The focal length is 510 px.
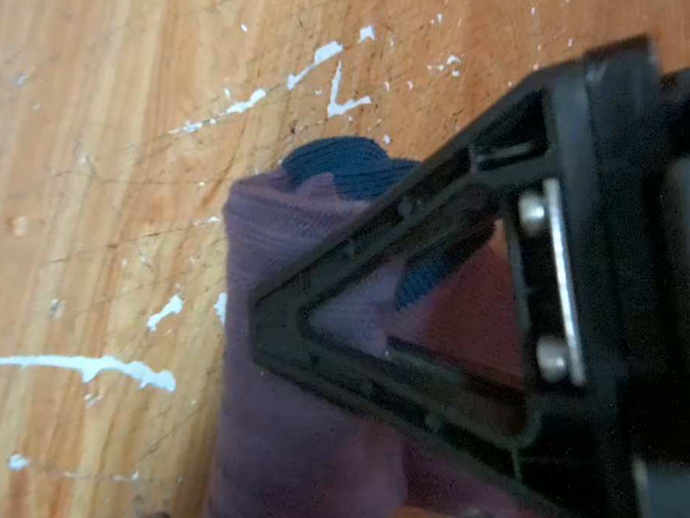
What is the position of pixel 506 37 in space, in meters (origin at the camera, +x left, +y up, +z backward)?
(-0.060, 0.077, -0.193)

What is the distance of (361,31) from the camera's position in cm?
16.2

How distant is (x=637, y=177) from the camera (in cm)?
6.9

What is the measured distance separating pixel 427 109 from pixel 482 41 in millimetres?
36

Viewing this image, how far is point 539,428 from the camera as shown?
3.06 inches

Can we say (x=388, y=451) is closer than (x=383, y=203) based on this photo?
No

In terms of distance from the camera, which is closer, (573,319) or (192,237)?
(573,319)

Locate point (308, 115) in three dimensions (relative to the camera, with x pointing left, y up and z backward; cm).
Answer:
(1.1, 4.0, -15.3)

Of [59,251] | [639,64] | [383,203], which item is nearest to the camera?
[639,64]

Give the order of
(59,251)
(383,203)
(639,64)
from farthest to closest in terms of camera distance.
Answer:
(59,251) > (383,203) > (639,64)

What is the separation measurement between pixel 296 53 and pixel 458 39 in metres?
0.06

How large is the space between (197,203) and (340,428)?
0.07 metres

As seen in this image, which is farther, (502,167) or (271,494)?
(271,494)

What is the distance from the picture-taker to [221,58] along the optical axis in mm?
140

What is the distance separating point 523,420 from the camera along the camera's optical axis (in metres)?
0.08

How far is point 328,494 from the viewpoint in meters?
0.12

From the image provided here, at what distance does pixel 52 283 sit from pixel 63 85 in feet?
0.15

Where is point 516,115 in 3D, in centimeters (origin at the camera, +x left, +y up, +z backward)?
(-2.6, 2.0, -7.8)

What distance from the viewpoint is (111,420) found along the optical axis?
0.13m

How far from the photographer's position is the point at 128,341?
12.8cm

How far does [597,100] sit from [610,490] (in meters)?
0.05

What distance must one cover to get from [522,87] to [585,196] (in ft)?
0.06

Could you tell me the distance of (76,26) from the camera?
0.12 m
